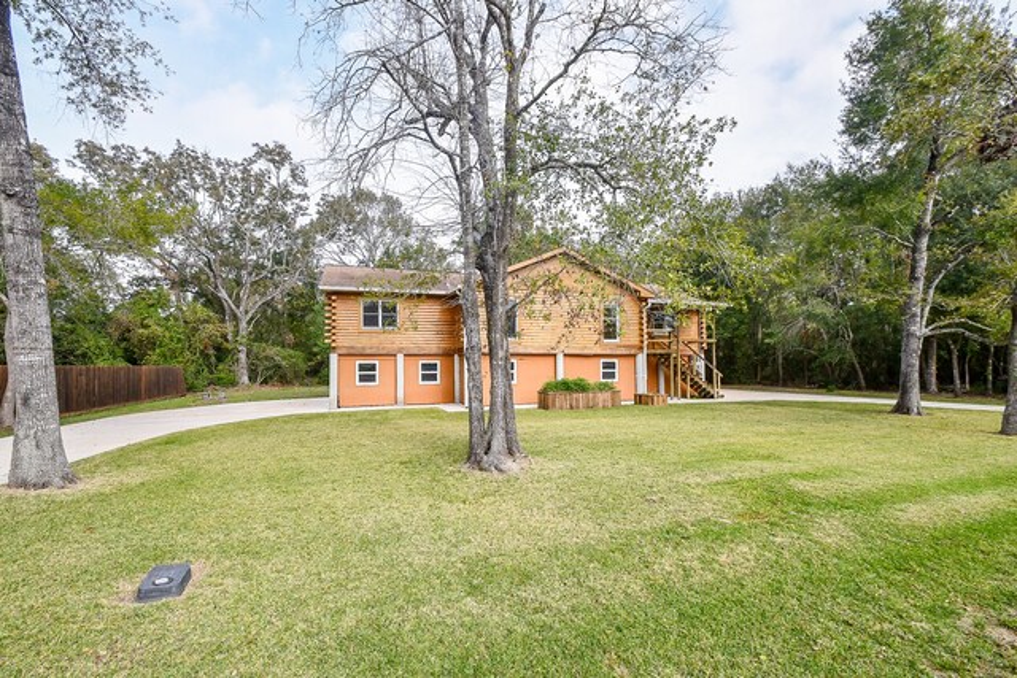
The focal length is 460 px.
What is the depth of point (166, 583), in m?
3.190
